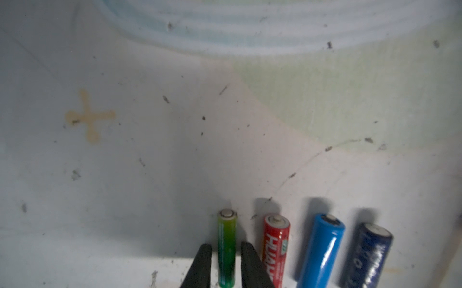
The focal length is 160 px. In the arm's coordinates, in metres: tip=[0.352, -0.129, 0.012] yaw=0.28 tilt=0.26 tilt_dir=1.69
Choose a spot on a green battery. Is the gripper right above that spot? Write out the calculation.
Green battery: at (227, 235)
Where the gripper would land: (226, 244)
Offset right in the image ≈ 0.000 m
Offset up in the image ≈ 0.011 m
Image right, in the arm's axes = (cos(yaw), sin(yaw)) = (cos(0.28), sin(0.28)) = (0.961, 0.276)
Image up, in the arm's axes = (-sin(yaw), cos(yaw)) = (-0.276, 0.961)
Move = offset right × image right + offset up × image up = 0.000 × (0.961, 0.276) + 0.011 × (-0.276, 0.961) = (-0.003, 0.011) m
Goal = tip + move = (0.352, -0.129) + (-0.003, 0.011) = (0.349, -0.118) m
Distance to move = √((-0.003)² + 0.011²) = 0.011 m
Lined up (within 0.02 m)? 0.011 < 0.02, so yes
